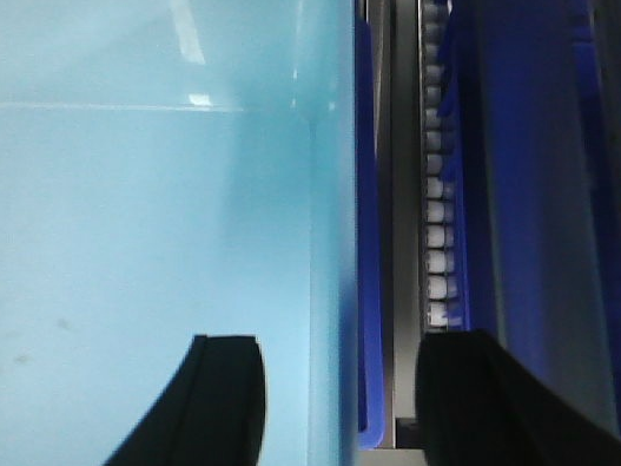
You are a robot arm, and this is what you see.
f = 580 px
i need the depth for the point at (55, 384) 215mm.
Does the point at (30, 238) fall at a range of less than 120mm from the camera? Reply YES or NO. NO.
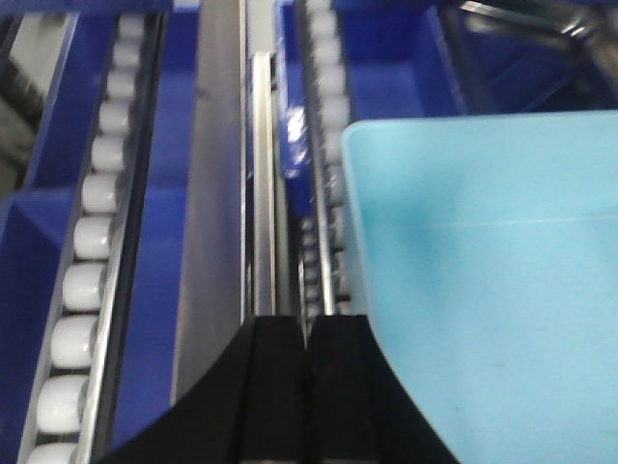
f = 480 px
i need the depth for the point at (431, 306) 306mm.
Does the point at (110, 82) fall at a range of less than 300mm from the camera? Reply YES or NO. NO.
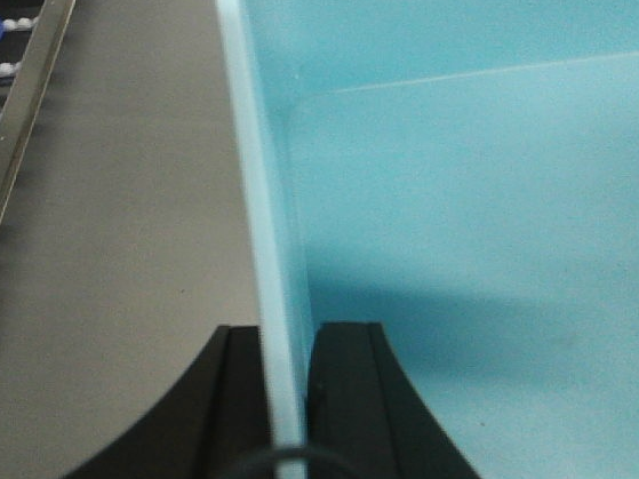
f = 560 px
i need the depth for the point at (549, 457) 182mm.
Does the point at (562, 240) fall at a range of less than 85mm from the camera? Reply YES or NO. NO.
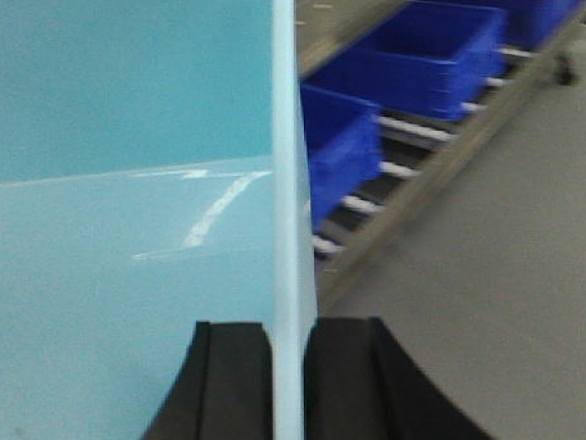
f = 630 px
i need the depth for the point at (236, 45) 230mm.
Does the point at (387, 371) fall at a range of less than 200mm from the camera? Reply YES or NO. YES.
